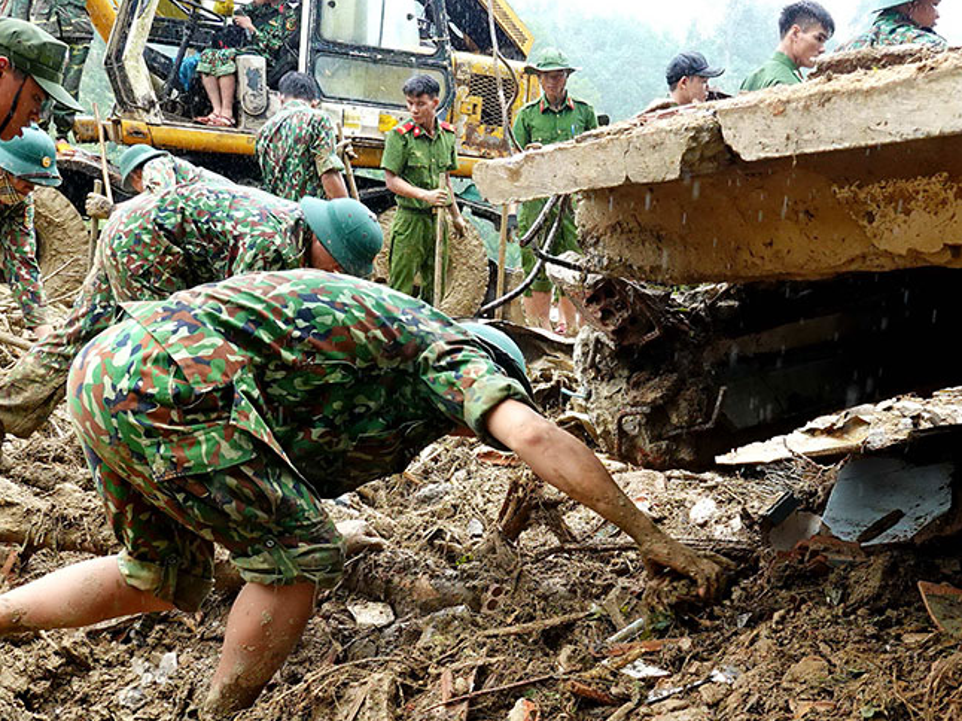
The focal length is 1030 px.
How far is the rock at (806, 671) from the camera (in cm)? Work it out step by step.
Edges: (783, 677), (830, 677)
Actual size ≈ 10.8 cm
Apparent size = 830 − 783 = 47 px
Distance from the camera = focal length × actual size ÷ apparent size = 1030 × 10.8 ÷ 47 = 236.7 cm
